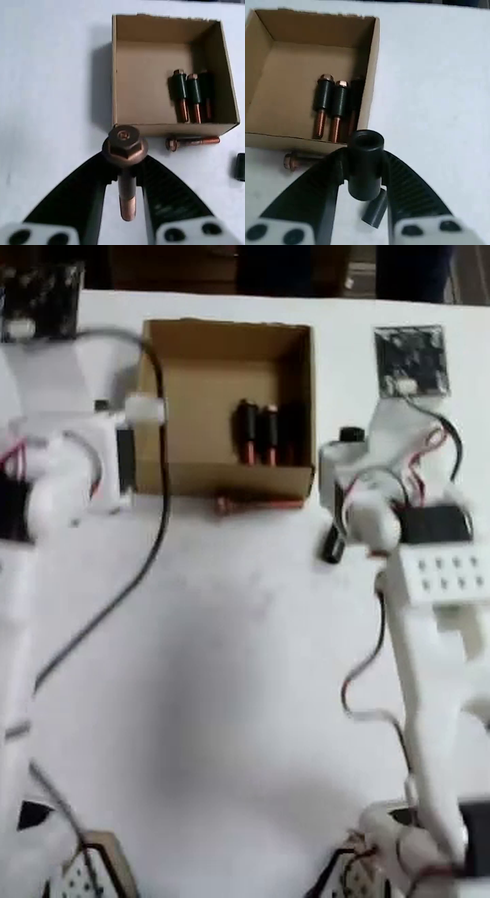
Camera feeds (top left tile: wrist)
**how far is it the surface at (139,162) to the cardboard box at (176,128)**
182 millimetres.

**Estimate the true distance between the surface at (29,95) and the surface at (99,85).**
97 millimetres.

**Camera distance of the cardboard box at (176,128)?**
291 millimetres.

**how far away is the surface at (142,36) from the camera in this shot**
358 millimetres.

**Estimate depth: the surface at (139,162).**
120 millimetres.

